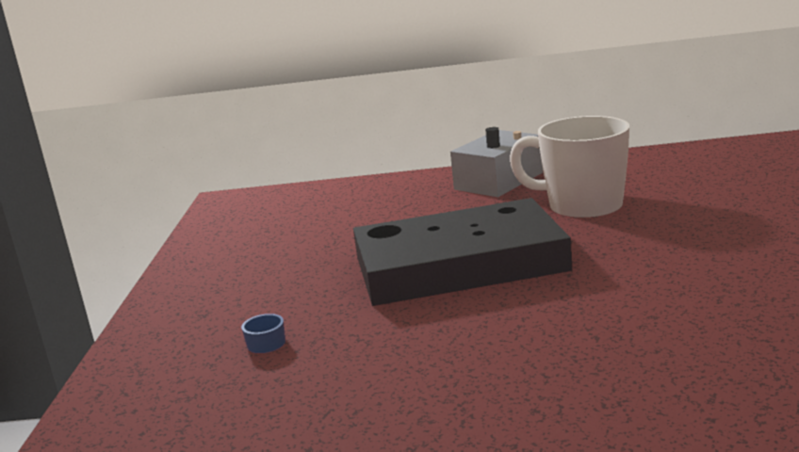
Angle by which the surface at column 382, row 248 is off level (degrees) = 0
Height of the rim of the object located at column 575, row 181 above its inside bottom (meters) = 0.073
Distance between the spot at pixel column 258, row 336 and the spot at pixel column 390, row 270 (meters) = 0.113
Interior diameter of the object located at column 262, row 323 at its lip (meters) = 0.027
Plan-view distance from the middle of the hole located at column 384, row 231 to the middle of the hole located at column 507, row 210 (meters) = 0.108
